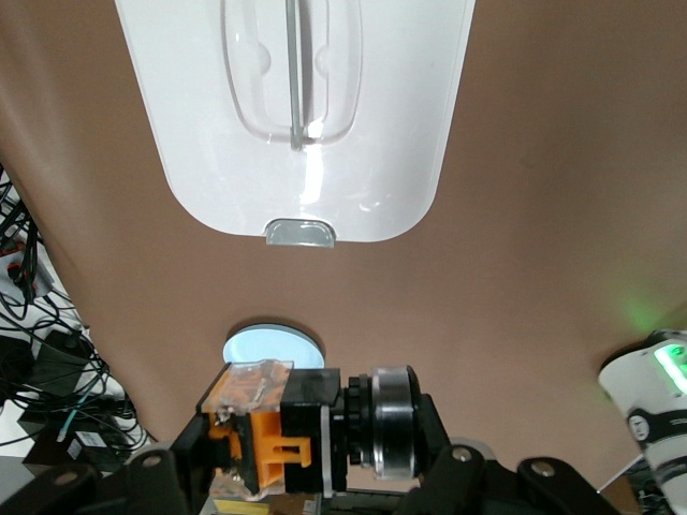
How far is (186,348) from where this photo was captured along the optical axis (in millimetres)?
781

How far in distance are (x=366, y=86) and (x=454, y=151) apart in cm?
22.4

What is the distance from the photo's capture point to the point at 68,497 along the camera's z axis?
96mm

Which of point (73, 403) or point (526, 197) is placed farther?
point (73, 403)

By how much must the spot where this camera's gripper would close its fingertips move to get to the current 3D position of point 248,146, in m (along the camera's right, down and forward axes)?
(-0.068, -0.152, 0.174)

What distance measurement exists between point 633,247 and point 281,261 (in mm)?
502

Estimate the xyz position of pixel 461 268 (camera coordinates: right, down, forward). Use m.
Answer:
(0.171, 0.014, 0.616)

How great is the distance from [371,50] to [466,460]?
267 mm

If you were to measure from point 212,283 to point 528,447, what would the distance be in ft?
2.704

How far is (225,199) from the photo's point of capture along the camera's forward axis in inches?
14.62

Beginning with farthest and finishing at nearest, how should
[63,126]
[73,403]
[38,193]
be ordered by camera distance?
[73,403] → [38,193] → [63,126]

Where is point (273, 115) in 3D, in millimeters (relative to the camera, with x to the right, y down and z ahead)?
(-56, -112, 321)

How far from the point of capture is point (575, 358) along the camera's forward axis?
743 millimetres

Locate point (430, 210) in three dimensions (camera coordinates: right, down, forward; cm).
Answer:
(11.3, -6.4, 55.3)

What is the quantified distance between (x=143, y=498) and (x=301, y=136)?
28.0 cm

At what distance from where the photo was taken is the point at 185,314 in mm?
718

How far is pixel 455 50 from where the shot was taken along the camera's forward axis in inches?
11.24

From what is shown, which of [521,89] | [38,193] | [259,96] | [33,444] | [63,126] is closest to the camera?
[259,96]

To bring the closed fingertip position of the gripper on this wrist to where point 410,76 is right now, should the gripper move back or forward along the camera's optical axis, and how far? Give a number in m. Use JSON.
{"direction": "forward", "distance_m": 0.133}

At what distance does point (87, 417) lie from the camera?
0.920 metres

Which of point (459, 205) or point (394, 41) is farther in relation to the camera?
point (459, 205)

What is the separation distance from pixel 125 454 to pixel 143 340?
47.1cm

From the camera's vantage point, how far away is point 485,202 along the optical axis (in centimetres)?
53.9

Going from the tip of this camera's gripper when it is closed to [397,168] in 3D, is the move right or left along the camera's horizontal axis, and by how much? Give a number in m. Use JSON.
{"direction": "right", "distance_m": 0.054}

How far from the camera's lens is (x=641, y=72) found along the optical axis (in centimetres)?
42.7

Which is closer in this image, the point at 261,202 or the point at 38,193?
the point at 261,202

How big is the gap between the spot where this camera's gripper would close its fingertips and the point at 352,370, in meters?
0.657
